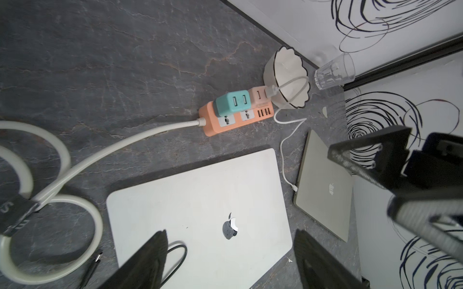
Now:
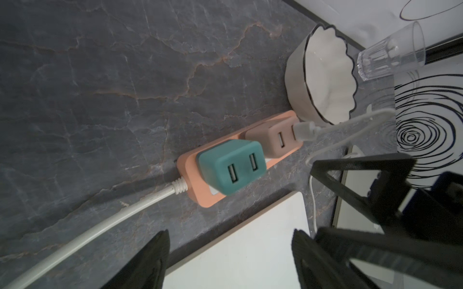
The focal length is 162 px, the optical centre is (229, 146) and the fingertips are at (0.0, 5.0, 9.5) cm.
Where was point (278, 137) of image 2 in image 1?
[257, 93]
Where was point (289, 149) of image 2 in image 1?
[263, 102]
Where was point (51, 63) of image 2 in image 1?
[141, 45]
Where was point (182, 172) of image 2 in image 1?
[202, 114]
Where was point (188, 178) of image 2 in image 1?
[207, 115]
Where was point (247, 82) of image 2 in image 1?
[239, 74]
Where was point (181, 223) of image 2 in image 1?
[199, 147]
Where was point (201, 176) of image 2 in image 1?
[215, 113]
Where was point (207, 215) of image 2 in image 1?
[214, 148]
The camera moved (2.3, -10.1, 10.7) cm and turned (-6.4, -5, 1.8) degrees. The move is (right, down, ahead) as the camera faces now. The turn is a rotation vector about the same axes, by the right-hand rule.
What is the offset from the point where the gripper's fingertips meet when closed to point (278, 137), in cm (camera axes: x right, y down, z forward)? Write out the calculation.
Same point in image 1: (257, 93)
Lens distortion: small
Without the rotation = (257, 93) rotated by (6.4, 5, -1.8) degrees = (271, 70)
Parallax in y = 70 - 137 = -67 px
Pixels from centre = 70 - 146 = -76 px
Depth = (focal length * move down - pixels from centre * move ahead) / parallax = (162 * (-10.1) - (-76) * 10.7) / (-67) = (-1636.2 - (-813.2)) / (-67) = -823 / (-67) = 12.3 cm
Right of the camera = (x - centre x) * depth / focal length = (278 - 229) * 12.3 / 162 = 3.7 cm
Down from the camera = (y - centre y) * depth / focal length = (137 - 146) * 12.3 / 162 = -0.7 cm
From the fingertips = (right, down, depth) - fingertips = (3.7, -0.7, 12.3) - (0.0, 5.0, 9.5) = (3.7, -5.7, 2.8) cm
Between the fingers? no
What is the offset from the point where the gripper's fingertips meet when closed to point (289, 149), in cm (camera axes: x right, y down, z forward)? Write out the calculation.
Same point in image 1: (263, 102)
Lens distortion: small, but non-square pixels can throw off triangulation
Depth ≈ 13.9 cm
Right of the camera = (x - centre x) * depth / focal length = (289 - 229) * 13.9 / 162 = 5.1 cm
Down from the camera = (y - centre y) * depth / focal length = (149 - 146) * 13.9 / 162 = 0.3 cm
From the fingertips = (right, down, depth) - fingertips = (5.1, 0.3, 13.9) - (0.0, 5.0, 9.5) = (5.1, -4.7, 4.4) cm
Between the fingers? no
